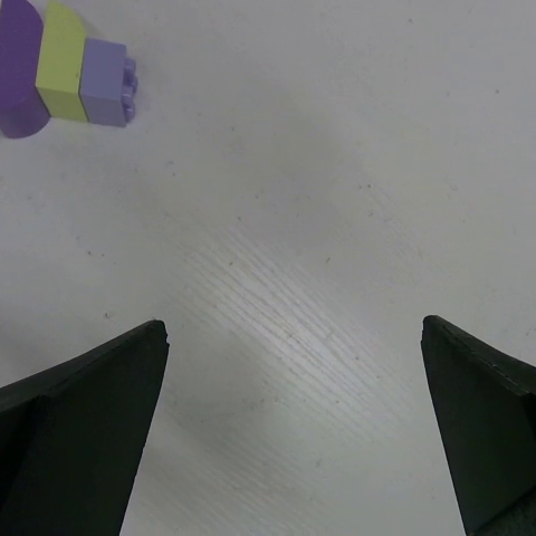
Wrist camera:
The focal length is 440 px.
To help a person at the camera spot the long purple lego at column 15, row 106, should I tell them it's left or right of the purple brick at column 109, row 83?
left

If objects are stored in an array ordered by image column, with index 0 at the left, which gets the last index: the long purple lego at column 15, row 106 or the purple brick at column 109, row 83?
the purple brick

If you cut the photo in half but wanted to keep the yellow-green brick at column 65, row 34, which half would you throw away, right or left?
right

